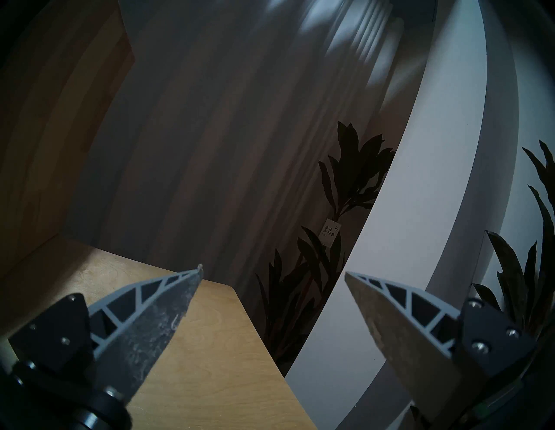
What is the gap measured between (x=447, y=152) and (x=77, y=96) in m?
0.719

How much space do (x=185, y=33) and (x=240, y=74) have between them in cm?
31.5

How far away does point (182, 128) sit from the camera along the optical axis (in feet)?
2.925

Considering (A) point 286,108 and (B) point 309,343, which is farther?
(A) point 286,108

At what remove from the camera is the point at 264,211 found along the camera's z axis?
3.736ft

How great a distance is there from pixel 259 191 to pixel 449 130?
32.99 inches

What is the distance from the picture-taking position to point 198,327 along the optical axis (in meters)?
0.342

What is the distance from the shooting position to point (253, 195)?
1.100 m

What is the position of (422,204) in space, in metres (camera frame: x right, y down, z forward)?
(0.340, -0.022, 0.453)

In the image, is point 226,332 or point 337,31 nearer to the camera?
point 226,332

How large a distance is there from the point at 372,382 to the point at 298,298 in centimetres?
66.7

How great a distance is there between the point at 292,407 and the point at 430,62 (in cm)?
92.2

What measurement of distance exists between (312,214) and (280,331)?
684 mm

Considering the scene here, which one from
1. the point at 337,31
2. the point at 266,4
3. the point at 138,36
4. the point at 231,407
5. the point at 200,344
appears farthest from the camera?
the point at 337,31

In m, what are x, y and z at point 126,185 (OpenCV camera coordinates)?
(-0.628, -0.119, 0.841)

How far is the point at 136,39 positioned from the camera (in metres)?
0.719

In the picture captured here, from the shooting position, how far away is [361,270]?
0.515 m

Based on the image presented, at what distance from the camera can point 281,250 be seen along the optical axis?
124.5 centimetres

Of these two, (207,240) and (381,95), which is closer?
(207,240)

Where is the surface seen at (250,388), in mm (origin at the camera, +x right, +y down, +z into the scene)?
(-32, 240, 261)

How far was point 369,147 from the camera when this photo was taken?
3.093ft

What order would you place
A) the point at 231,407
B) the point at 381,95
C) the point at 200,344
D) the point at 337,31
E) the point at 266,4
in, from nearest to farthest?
1. the point at 231,407
2. the point at 200,344
3. the point at 266,4
4. the point at 337,31
5. the point at 381,95

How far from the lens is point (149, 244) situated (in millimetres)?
925
